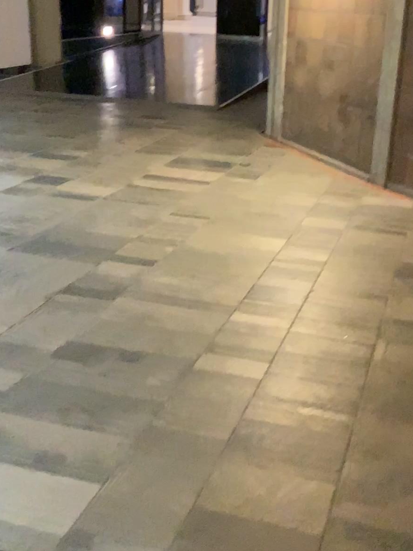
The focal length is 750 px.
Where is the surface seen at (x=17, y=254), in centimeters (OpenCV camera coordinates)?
(-109, -13, 437)

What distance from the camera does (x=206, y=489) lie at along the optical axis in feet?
8.01

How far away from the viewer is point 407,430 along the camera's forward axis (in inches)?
110

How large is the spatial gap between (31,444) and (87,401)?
32 cm

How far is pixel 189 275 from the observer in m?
4.16

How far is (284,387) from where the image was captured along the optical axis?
3058 millimetres

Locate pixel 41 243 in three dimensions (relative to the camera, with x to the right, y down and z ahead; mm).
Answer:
(-991, -193, 4545)

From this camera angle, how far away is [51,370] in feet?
10.3

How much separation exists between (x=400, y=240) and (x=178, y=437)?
2.69 m

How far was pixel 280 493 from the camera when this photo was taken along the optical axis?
2.43 meters

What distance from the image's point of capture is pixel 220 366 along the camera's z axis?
3205 mm

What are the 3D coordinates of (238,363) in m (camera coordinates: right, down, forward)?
(0.14, 0.37, 3.24)

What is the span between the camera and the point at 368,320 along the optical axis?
12.1 ft

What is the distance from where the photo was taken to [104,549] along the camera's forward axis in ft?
7.14
